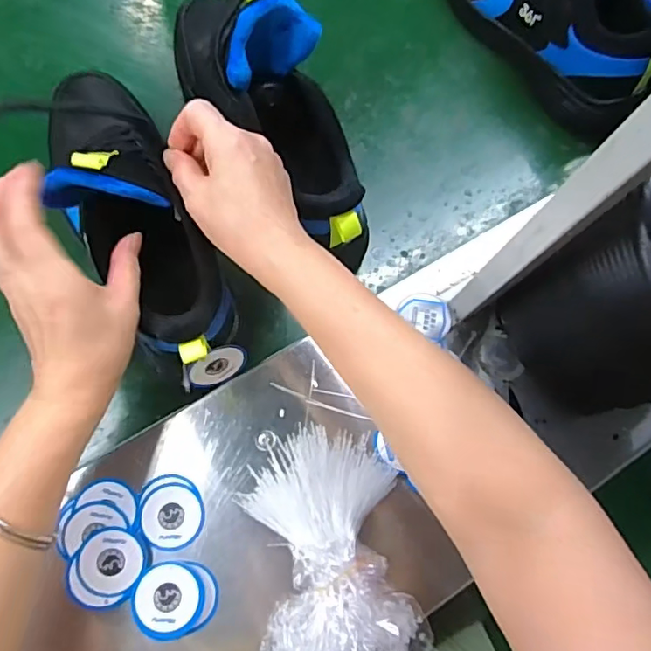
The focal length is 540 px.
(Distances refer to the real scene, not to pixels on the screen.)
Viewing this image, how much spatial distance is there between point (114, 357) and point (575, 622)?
295mm

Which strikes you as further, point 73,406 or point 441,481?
point 73,406

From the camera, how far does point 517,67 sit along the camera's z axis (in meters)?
0.60

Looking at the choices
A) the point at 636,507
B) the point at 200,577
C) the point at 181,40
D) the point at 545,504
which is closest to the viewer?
the point at 545,504

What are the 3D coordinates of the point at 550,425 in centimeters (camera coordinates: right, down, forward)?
(19.5, 8.7, 46.0)

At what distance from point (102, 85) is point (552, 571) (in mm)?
508

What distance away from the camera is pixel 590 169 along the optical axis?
0.854 feet

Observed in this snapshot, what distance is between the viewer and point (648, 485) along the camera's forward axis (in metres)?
1.30

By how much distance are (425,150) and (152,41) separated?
0.30 metres

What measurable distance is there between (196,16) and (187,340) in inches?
12.61

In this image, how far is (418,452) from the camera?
309 millimetres

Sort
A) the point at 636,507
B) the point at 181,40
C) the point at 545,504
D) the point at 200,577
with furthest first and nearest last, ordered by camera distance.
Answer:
the point at 636,507, the point at 181,40, the point at 200,577, the point at 545,504

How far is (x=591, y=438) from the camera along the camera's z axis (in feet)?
1.53

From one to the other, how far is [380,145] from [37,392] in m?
0.39

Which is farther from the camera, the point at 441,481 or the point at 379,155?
the point at 379,155

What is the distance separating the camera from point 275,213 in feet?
1.11

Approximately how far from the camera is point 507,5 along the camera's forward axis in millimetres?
552

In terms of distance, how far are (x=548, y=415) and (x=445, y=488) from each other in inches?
8.08

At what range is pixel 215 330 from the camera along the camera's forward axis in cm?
40.9

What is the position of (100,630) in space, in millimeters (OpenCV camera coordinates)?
(-190, 258, 452)

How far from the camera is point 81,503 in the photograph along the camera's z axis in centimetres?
41.1

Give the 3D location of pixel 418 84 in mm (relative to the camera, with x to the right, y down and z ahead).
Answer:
(100, -254, 574)
